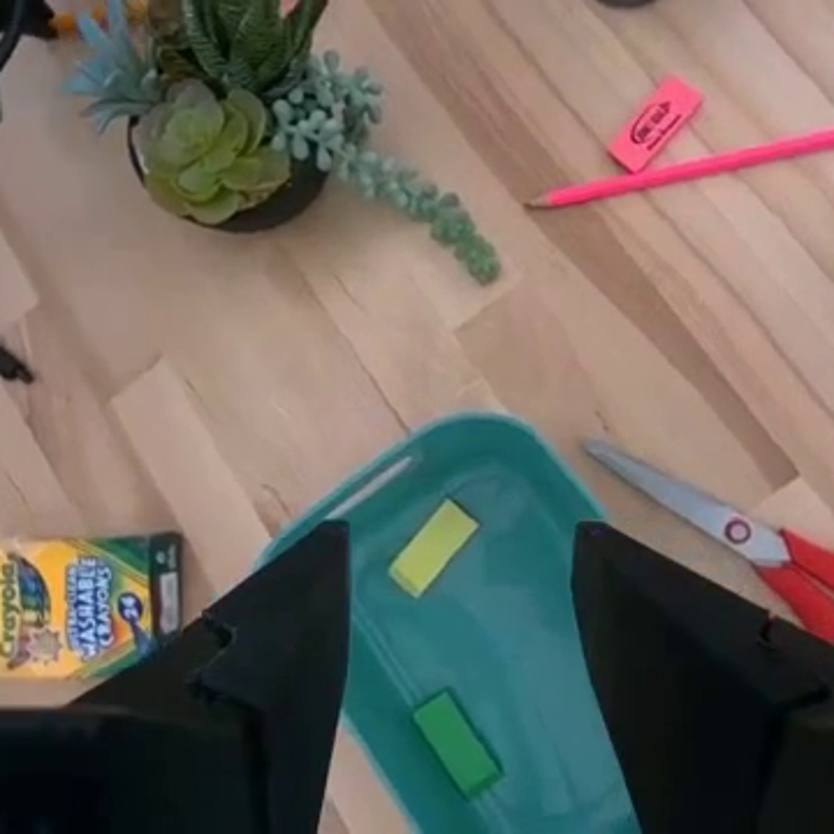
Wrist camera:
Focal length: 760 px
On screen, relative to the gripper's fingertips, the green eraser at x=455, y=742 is lower.
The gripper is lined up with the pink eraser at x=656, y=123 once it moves 116 mm to the right and 65 mm up.
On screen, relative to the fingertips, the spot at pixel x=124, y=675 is lower.
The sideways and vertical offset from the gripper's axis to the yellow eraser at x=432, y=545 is 6 mm to the right and 130 mm down.
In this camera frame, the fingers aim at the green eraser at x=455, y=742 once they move down.
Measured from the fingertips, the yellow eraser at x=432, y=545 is 266 mm away.
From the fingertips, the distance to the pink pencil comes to 324 mm.
